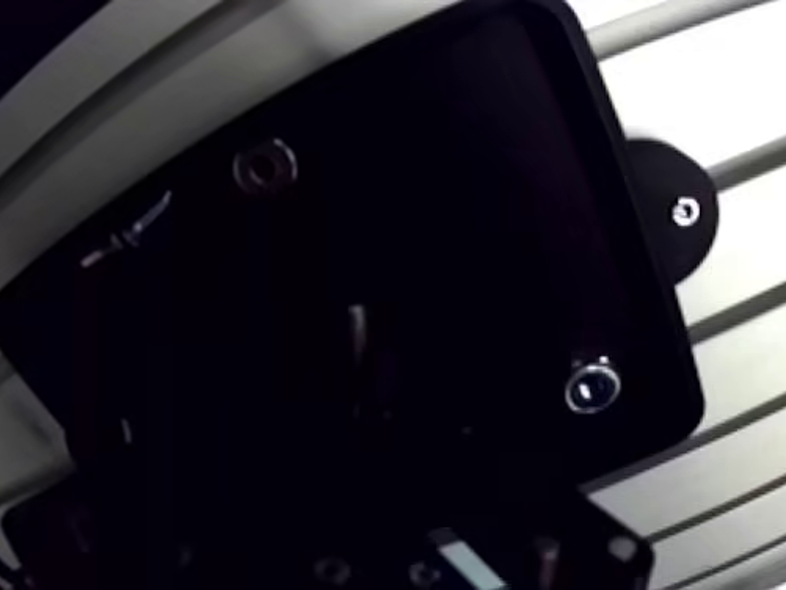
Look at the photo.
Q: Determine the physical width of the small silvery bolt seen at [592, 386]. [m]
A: 0.018 m
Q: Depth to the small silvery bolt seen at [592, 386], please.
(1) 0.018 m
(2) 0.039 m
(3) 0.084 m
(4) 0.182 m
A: (4) 0.182 m
